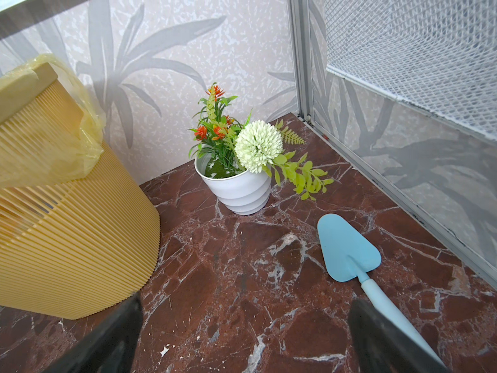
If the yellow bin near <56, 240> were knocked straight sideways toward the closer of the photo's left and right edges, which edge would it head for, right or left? left
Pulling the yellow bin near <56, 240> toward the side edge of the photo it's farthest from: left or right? right
